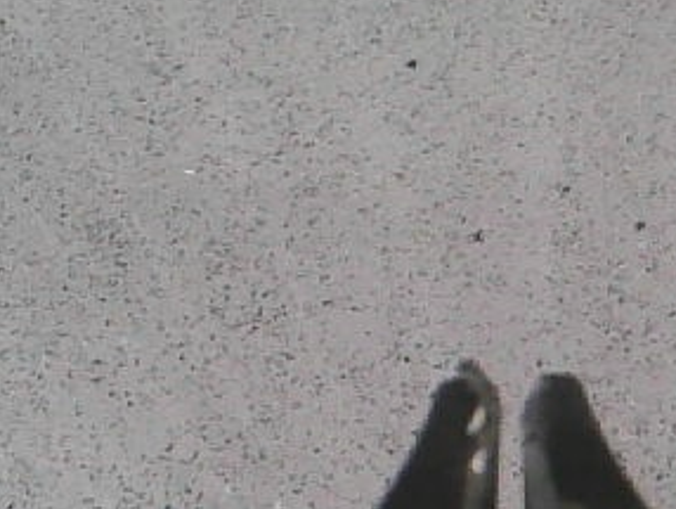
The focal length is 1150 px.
Is point (x=559, y=469) in front of point (x=568, y=10), as seen from the camera? Return a boolean. True
Estimate the distance between the camera and point (x=365, y=41). I need it in cm. Tell me briefly. Close to 49.2 cm.
How far is point (x=485, y=197) from where the picture was taken in cm? Answer in a sentence. It's roughly 43.5 cm from the lens.
How far away does point (x=95, y=467) sit from the point where this was shot in cm? Tell me briefly. About 40.6 cm.
What's the distance from my viewpoint to point (x=492, y=403) in cm? Tell me briefly. About 10.5 cm from the camera.
I'm checking: point (x=488, y=498) further than 5 cm from the camera? Return a boolean. True
How long would a straight line from point (x=365, y=41) to point (x=492, y=403) be in cm? Tell me briefly. Close to 40.1 cm.
